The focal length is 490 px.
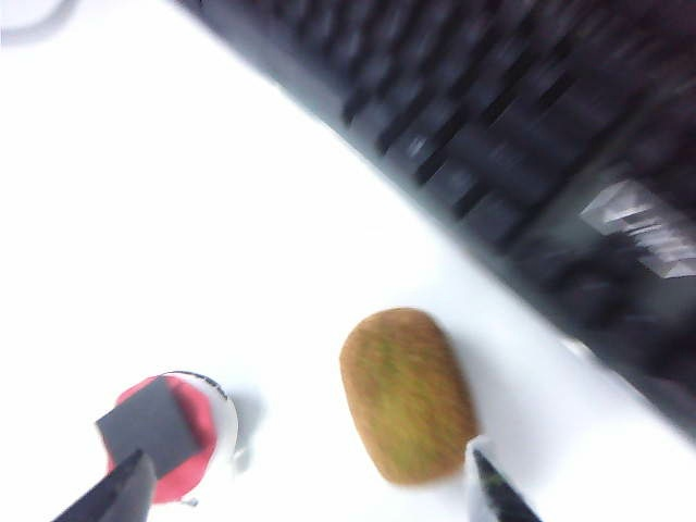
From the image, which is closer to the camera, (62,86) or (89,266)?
(89,266)

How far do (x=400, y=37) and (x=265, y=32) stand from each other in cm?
7.1

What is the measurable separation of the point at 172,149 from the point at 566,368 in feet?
0.79

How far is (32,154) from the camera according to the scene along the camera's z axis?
30.9 cm

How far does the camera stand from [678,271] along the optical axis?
0.620 feet

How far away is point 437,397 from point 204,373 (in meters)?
0.13

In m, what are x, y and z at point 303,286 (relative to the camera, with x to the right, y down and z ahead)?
(-0.026, 0.014, 0.256)

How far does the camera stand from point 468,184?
0.21 meters

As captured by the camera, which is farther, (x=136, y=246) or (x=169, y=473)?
(x=136, y=246)

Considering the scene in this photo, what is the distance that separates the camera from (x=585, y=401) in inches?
8.57

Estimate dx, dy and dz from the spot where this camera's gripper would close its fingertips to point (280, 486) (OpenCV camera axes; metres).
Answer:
(-0.026, 0.070, 0.139)

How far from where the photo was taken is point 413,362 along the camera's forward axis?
0.18 meters

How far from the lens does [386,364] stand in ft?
0.61

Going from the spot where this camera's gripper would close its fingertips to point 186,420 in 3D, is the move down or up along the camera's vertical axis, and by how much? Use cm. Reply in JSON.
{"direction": "down", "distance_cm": 2.7}

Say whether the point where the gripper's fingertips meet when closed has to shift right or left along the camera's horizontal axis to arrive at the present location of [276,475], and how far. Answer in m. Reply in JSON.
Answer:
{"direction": "left", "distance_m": 0.028}

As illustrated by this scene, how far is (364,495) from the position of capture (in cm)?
22.7

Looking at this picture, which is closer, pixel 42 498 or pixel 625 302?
pixel 625 302

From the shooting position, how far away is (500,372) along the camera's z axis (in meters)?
0.23

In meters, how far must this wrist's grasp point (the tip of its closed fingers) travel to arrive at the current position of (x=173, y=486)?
0.13

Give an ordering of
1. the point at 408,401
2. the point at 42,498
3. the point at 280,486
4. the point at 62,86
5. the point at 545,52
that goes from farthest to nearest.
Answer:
the point at 62,86 → the point at 42,498 → the point at 280,486 → the point at 545,52 → the point at 408,401

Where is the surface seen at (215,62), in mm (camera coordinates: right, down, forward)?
(-84, -119, 300)

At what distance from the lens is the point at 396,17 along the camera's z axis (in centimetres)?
23.7

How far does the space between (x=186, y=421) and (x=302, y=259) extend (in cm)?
9.8

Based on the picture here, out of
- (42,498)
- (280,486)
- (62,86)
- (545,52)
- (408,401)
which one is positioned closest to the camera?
(408,401)

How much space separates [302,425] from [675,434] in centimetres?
16.3

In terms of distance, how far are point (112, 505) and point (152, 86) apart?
282 millimetres

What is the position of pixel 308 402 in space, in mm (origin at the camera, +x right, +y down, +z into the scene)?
(-22, 70, 242)
